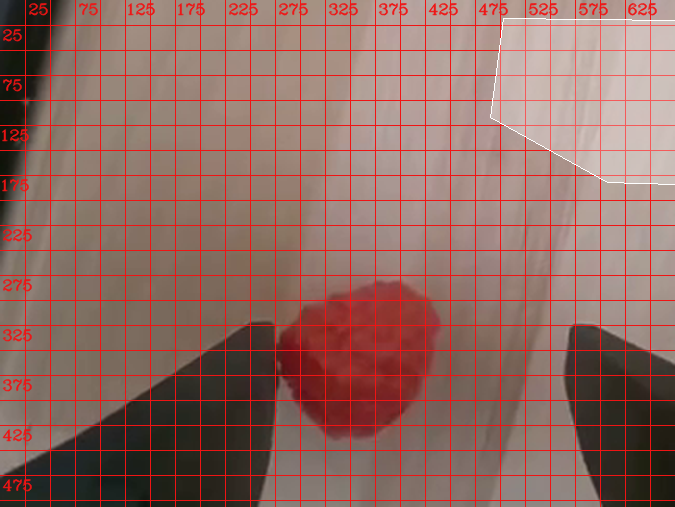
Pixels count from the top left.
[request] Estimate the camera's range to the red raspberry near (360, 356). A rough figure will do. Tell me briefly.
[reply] About 108 millimeters.
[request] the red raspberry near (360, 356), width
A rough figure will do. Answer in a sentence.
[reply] It measures about 28 millimeters.
